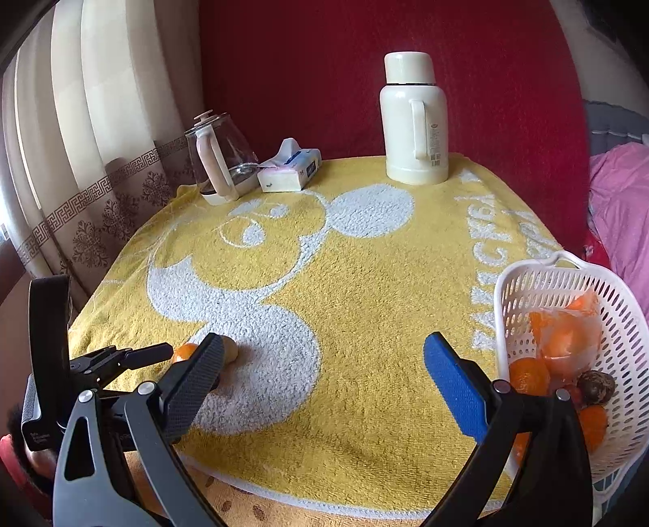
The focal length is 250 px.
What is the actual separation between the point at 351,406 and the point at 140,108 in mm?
1012

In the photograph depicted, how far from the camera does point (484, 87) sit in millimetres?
598

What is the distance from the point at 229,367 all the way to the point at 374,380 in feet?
0.424

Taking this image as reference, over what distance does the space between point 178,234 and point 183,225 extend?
0.030 metres

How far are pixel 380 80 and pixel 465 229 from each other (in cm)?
77.1

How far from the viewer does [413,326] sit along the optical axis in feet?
0.671

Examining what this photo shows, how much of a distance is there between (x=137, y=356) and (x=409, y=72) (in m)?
0.528

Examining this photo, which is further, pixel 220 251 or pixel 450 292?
pixel 220 251

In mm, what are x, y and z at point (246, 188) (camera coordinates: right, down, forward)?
(-164, -168, 505)

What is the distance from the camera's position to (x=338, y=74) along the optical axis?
749 mm

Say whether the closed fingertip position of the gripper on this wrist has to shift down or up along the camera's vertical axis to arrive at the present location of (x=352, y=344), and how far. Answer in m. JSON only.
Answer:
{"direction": "down", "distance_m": 0.031}

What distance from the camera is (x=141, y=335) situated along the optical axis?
25.2cm

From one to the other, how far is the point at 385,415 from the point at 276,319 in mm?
139

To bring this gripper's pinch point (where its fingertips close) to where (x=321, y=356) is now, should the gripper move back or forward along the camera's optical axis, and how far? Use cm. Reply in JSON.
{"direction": "forward", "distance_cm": 7.2}

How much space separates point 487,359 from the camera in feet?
0.527

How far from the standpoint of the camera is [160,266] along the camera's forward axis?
0.365 meters

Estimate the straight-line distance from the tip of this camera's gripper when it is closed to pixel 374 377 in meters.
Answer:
0.080

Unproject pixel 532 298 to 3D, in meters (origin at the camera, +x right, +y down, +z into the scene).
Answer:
(0.166, 0.026, 0.143)

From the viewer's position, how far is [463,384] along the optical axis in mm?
71

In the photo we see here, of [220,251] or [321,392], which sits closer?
[321,392]

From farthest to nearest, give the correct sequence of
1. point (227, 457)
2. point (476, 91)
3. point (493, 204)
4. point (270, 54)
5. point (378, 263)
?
1. point (270, 54)
2. point (476, 91)
3. point (493, 204)
4. point (378, 263)
5. point (227, 457)

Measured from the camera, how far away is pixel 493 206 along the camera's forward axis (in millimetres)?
316

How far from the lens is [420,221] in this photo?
320 mm

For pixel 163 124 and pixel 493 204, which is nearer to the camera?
pixel 493 204

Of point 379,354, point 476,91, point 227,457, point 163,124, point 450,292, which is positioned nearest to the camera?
point 227,457

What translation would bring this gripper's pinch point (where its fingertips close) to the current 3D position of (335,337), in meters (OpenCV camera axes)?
(0.011, 0.027, 0.085)

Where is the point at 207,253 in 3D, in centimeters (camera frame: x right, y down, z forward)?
(-18.0, -2.0, 36.7)
